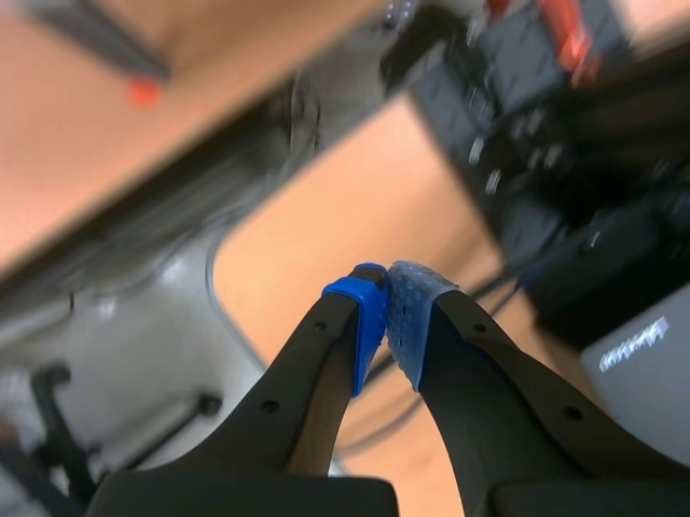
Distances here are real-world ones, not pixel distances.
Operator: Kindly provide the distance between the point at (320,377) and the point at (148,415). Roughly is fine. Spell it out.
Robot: one hundred twenty-seven centimetres
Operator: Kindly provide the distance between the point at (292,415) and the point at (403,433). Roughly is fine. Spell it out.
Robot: thirty-eight centimetres
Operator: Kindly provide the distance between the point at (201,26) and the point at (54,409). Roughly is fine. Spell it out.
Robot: one hundred six centimetres
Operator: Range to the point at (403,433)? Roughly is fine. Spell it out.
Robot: forty-two centimetres
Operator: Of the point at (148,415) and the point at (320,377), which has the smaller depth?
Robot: the point at (320,377)
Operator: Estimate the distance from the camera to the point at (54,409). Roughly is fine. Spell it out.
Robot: one hundred two centimetres
